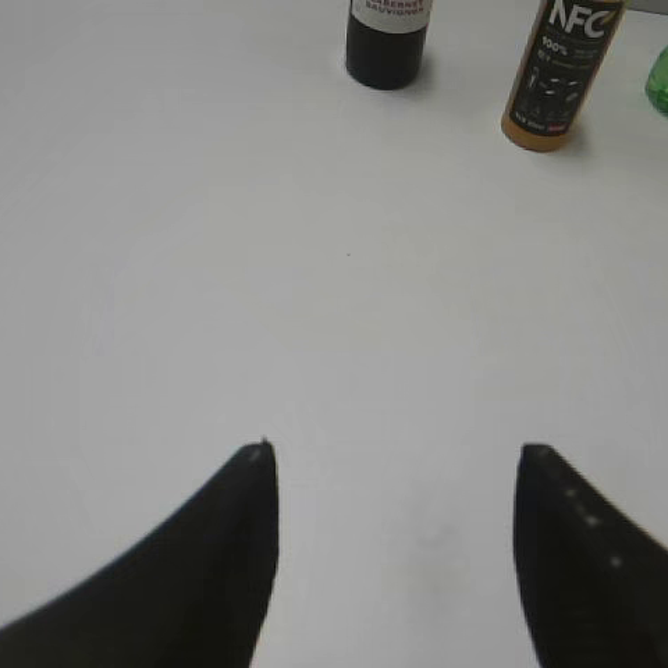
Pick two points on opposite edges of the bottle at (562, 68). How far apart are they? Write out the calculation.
Real size ≈ 4.9 cm
Opposite edges: (525, 52), (591, 81)
Apparent size = √((591 − 525)² + (81 − 52)²) = 72 px
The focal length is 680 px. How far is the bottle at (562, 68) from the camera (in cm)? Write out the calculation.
Depth = focal length × real size ÷ apparent size = 680 × 4.9 ÷ 72 = 46.3 cm
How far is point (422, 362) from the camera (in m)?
0.394
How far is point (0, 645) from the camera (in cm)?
6.4
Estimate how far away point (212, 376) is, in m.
0.377
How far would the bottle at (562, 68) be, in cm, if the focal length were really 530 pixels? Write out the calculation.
Depth = focal length × real size ÷ apparent size = 530 × 4.9 ÷ 72 = 36.1 cm
